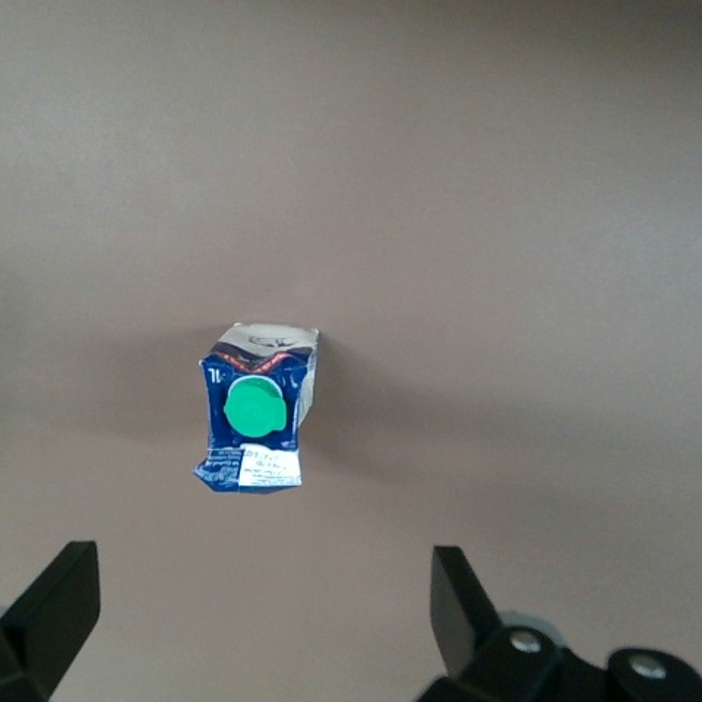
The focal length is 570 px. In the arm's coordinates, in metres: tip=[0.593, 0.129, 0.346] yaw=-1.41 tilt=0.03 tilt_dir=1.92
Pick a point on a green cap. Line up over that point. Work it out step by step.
Green cap: pixel (253, 408)
Spot straight below the gripper: (293, 431)
Error right in the picture ≈ -0.021 m
Error up in the picture ≈ 0.014 m
Picture right, in the arm's axes = (cos(yaw), sin(yaw)) = (cos(-1.41), sin(-1.41)) = (0.160, -0.987)
Picture up, in the arm's axes = (-sin(yaw), cos(yaw)) = (0.987, 0.160)
Move = error right * picture right + error up * picture up = -0.021 * (0.160, -0.987) + 0.014 * (0.987, 0.160) = (0.010, 0.023) m
New position = tip + move = (0.593, 0.129) + (0.010, 0.023) = (0.603, 0.152) m
Length of the move = sqrt(0.010^2 + 0.023^2) = 0.025 m
Lined up to begin with (within 0.02 m)? 0.025 >= 0.02, so no
